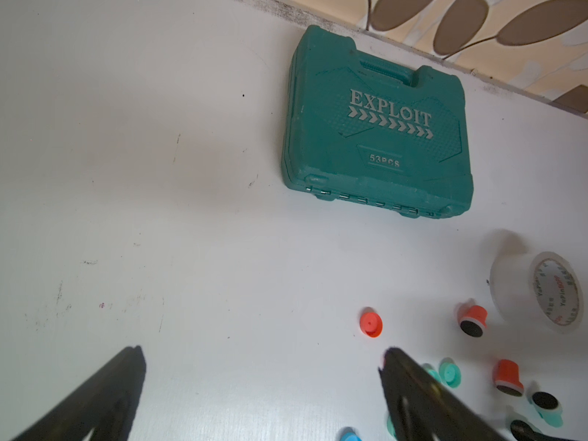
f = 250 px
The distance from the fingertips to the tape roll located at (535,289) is 0.413 m.
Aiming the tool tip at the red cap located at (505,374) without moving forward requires 0.313 m right and 0.220 m down.
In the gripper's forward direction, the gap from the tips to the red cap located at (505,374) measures 0.137 m.
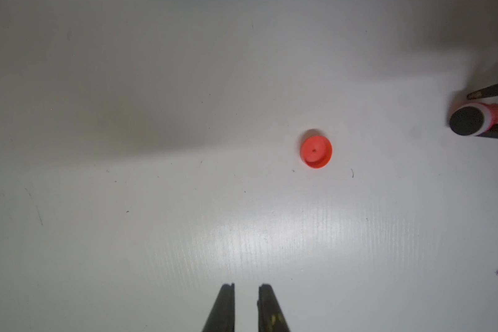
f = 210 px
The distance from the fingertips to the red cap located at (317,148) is 0.129 m.
